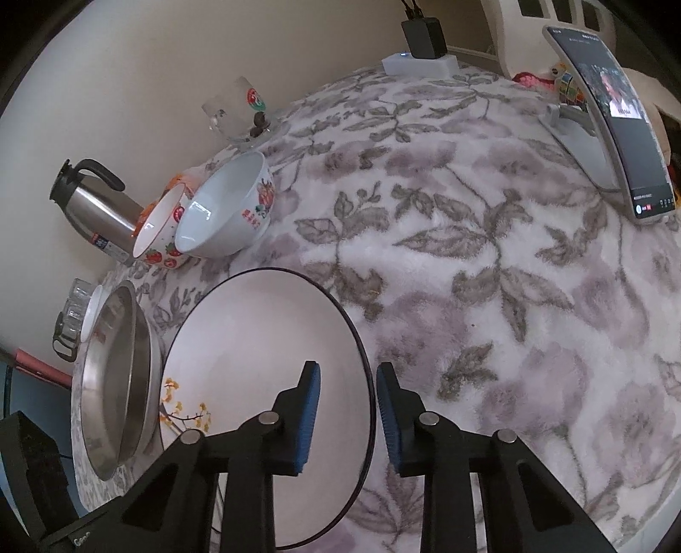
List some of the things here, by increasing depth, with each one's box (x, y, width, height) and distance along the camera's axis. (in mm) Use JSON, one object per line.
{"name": "white plate", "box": [161, 268, 215, 280], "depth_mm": 182}
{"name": "white floral bowl", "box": [133, 185, 58, 84], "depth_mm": 228}
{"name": "white floral bowl", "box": [175, 151, 100, 107], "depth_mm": 237}
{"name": "clear glass mug", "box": [202, 77, 77, 74], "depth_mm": 290}

